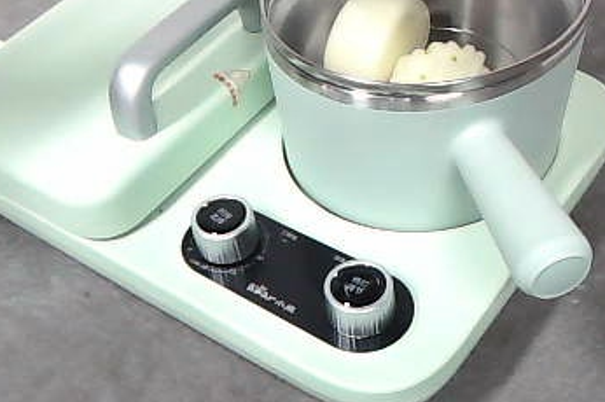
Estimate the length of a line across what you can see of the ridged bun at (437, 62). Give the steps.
True span ≈ 4.5 cm
Endpoints: (394, 66), (485, 58)
Apparent span = √((485 - 394)² + (66 - 58)²) = 91 px
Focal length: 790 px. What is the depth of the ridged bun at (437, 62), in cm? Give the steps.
Distance from the camera = focal length · true span / apparent span = 790 · 4.5 / 91 = 39.1 cm
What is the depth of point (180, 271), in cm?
41.4
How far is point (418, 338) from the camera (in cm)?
37.0
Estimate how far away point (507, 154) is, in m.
0.35
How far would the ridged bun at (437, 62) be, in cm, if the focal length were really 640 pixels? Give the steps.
Distance from the camera = focal length · true span / apparent span = 640 · 4.5 / 91 = 31.6 cm
